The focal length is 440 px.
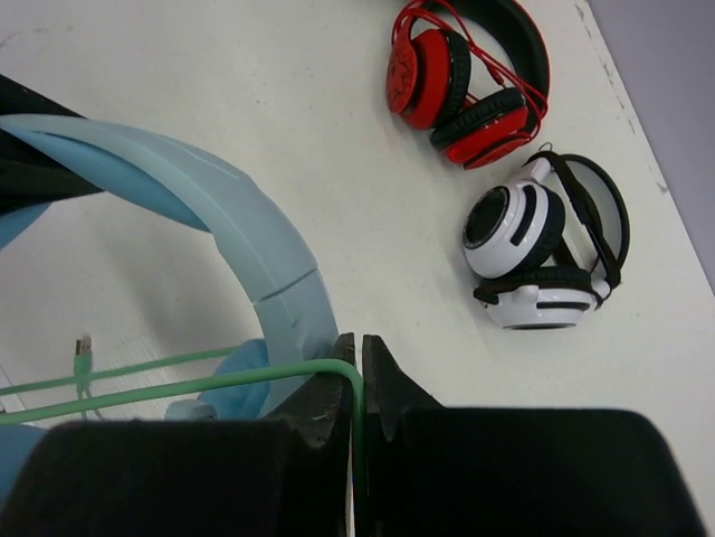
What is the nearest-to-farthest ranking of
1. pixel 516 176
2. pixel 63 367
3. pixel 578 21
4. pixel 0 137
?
pixel 0 137 < pixel 63 367 < pixel 516 176 < pixel 578 21

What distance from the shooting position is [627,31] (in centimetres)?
49.0

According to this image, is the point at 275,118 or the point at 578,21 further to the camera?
the point at 578,21

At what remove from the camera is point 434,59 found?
36.7cm

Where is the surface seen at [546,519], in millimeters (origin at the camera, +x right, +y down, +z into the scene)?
(12, 17, 29)

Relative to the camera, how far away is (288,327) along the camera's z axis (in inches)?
5.10

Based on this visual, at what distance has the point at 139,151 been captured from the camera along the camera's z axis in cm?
12.5

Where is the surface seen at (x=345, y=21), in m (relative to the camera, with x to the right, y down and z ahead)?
(-0.017, -0.247, 0.432)

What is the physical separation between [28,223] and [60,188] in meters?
0.026

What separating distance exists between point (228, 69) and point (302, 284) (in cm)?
33.9

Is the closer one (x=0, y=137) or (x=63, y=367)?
(x=0, y=137)

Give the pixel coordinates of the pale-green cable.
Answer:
(201, 382)

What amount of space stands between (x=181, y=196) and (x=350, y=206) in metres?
0.307

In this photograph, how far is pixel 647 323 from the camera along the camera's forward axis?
0.515m

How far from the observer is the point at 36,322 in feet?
1.169

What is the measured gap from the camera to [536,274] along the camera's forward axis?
37.7 cm

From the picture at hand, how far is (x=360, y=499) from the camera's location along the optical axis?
9.7 centimetres

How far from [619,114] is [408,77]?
0.299 meters
